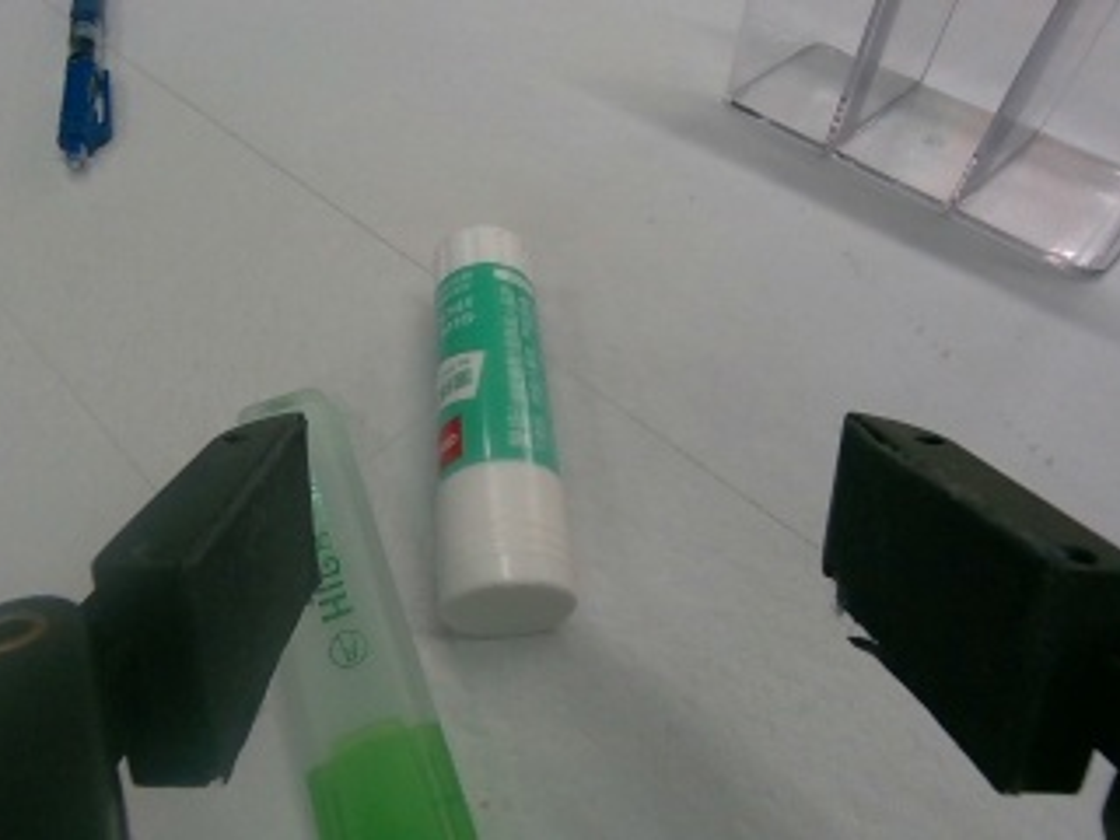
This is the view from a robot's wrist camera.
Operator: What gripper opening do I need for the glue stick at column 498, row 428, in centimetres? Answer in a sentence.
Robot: The physical width of the glue stick at column 498, row 428 comes out to 2.4 centimetres.
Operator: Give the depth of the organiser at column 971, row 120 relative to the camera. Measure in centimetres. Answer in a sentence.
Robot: The estimated depth of the organiser at column 971, row 120 from the camera is 22.2 centimetres.
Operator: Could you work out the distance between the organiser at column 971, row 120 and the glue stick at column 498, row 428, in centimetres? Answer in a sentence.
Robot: The vector from the organiser at column 971, row 120 to the glue stick at column 498, row 428 has a length of 17.9 centimetres.
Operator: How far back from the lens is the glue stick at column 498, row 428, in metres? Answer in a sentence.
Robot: The glue stick at column 498, row 428 is at a depth of 0.152 metres.
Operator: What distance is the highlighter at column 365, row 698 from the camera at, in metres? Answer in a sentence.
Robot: The highlighter at column 365, row 698 is at a depth of 0.132 metres.
